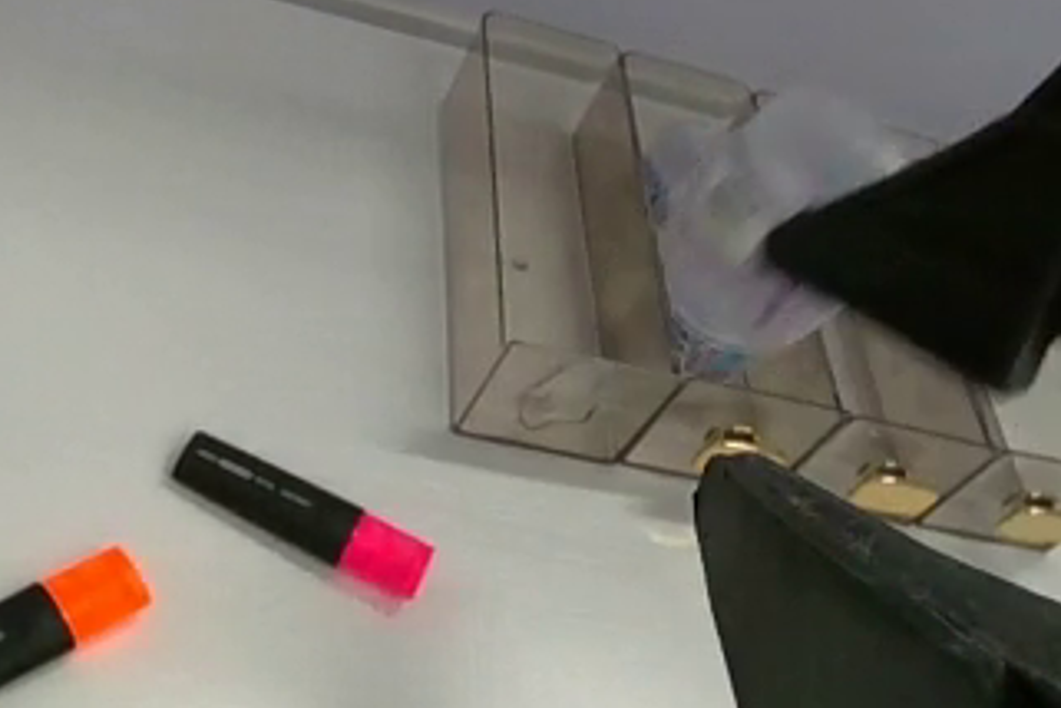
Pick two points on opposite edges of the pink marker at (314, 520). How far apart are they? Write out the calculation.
True span ≈ 10.3 cm
Opposite edges: (183, 451), (422, 578)
Span in pixels = √((422 - 183)² + (578 - 451)²) = 271 px
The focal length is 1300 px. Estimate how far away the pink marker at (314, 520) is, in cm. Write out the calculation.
Depth = focal length · true span / span in pixels = 1300 · 10.3 / 271 = 49.4 cm
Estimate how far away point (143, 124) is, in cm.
61.5
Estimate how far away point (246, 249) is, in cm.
58.6
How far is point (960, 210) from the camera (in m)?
0.311
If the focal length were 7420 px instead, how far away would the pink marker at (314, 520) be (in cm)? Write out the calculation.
Depth = focal length · true span / span in pixels = 7420 · 10.3 / 271 = 282.0 cm
